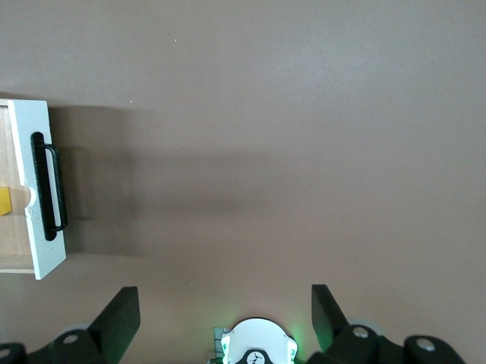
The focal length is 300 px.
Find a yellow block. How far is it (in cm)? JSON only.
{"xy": [5, 205], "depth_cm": 55.7}
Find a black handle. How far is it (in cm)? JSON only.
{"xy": [39, 147], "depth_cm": 50.6}
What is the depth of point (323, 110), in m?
0.572
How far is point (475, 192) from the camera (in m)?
0.580
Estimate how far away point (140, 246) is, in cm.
70.4
